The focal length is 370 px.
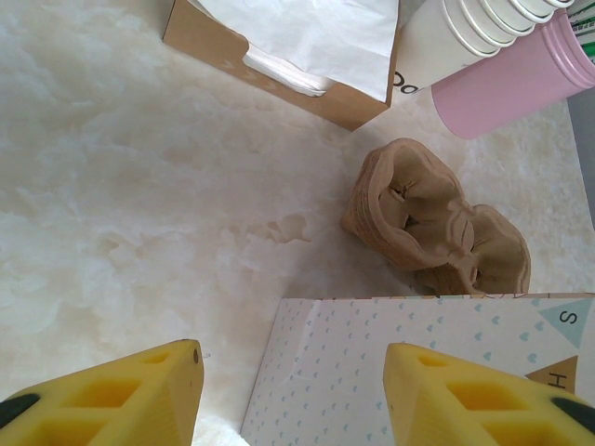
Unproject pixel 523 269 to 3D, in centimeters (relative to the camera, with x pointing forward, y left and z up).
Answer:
(37.3, -24.0, -4.5)

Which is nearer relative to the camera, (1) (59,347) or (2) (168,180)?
(1) (59,347)

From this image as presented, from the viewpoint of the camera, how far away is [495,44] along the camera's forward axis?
0.33 metres

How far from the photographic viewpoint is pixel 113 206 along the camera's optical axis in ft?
0.88

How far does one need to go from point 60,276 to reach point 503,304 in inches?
10.29

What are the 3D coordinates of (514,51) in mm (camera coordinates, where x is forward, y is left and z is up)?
(377, -233, 182)

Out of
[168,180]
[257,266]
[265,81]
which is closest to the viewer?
[168,180]

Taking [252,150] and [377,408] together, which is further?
[252,150]

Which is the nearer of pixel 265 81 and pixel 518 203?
pixel 265 81

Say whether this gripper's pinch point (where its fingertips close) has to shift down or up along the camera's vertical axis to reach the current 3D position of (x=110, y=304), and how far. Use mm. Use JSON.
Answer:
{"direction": "down", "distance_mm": 21}

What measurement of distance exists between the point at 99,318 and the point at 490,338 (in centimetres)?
23.9

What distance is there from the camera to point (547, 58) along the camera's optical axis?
14.10 inches

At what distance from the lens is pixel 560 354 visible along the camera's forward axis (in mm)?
122

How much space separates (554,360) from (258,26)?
0.30 m

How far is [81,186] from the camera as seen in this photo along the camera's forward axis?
0.26 m

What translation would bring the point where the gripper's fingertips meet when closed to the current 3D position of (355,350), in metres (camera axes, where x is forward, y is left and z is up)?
(0.115, -0.036, -0.037)

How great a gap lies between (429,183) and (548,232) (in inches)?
12.82

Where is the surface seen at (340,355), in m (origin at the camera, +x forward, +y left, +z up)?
(0.218, -0.030, -0.077)

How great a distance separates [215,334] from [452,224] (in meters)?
0.23

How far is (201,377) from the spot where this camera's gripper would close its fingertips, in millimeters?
25

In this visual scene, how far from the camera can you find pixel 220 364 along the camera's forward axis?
0.932 ft

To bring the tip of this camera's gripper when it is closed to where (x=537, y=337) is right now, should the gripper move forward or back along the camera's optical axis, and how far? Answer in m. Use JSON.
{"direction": "forward", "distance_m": 0.037}

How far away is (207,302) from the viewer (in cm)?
28.8

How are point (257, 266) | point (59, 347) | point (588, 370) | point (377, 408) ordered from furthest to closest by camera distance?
point (257, 266)
point (59, 347)
point (377, 408)
point (588, 370)

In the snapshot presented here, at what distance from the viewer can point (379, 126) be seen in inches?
16.34

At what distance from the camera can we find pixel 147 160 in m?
0.29

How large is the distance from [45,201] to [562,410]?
0.951 feet
